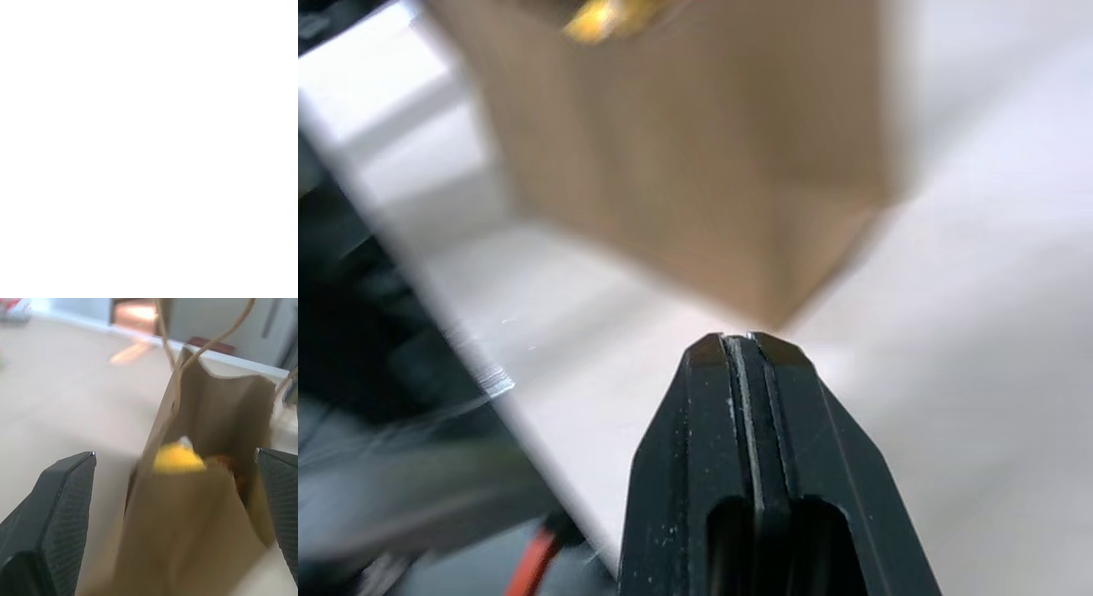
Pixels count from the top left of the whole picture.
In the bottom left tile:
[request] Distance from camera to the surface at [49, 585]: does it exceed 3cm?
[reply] yep
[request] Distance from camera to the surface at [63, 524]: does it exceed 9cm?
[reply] nope
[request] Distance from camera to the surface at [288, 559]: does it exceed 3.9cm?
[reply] yep
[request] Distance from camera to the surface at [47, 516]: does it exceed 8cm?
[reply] nope
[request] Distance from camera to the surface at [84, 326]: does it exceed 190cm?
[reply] nope
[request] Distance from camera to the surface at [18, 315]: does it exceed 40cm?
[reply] yep
